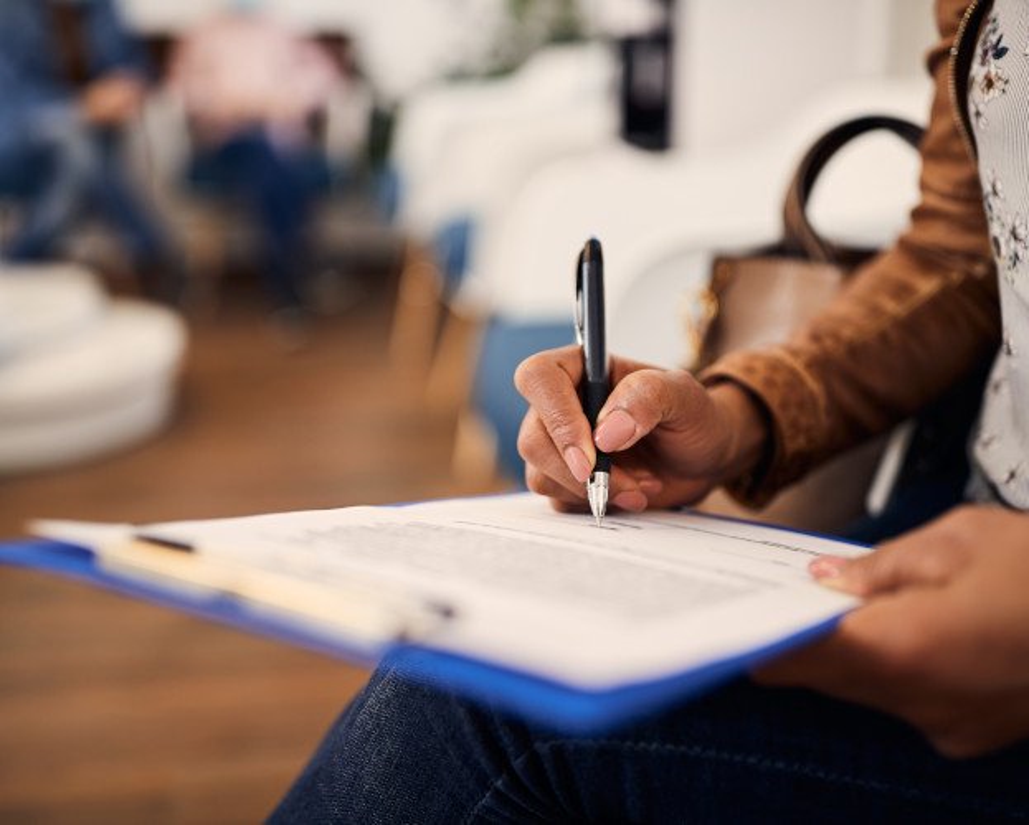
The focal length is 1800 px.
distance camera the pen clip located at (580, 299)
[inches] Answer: Approximately 36 in.
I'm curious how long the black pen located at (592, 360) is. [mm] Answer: I make the black pen located at (592, 360) about 143 mm.
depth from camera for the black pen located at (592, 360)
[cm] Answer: I'd estimate 90 cm.
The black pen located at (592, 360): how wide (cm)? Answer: Just about 1 cm.
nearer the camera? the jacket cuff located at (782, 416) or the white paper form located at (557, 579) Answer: That's the white paper form.
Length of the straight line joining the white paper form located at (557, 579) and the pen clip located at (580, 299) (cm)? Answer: 24 cm
